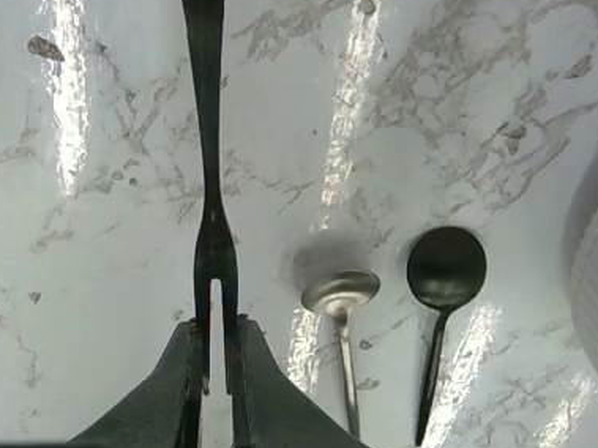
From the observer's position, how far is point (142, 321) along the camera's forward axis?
0.775ft

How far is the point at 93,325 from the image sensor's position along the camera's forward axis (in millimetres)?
234

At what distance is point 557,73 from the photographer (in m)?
0.209

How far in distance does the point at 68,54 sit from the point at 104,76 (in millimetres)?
12

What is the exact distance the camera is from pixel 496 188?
0.230 metres

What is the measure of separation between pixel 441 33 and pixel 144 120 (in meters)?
0.094

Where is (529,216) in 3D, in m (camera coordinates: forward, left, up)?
(0.239, -0.084, 0.002)

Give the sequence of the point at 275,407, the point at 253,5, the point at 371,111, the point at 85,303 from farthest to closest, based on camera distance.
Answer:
1. the point at 85,303
2. the point at 371,111
3. the point at 253,5
4. the point at 275,407

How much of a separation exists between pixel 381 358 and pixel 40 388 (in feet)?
0.478

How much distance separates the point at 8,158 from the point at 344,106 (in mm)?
109

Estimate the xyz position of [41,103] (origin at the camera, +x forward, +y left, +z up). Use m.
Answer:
(0.184, 0.079, 0.037)

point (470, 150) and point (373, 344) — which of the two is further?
point (373, 344)

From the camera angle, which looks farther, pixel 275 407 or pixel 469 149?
pixel 469 149

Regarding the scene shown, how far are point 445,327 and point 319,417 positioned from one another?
0.609 feet

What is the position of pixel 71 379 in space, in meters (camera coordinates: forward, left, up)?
(0.247, 0.095, -0.065)

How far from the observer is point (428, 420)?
0.293m

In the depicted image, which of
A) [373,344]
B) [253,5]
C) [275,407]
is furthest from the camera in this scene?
[373,344]

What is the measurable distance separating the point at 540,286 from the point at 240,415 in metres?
0.201

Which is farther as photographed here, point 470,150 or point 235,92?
point 470,150

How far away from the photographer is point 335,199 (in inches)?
8.70

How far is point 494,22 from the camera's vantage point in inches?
7.73

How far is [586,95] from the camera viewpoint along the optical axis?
0.215m

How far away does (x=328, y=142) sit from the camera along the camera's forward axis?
208 mm
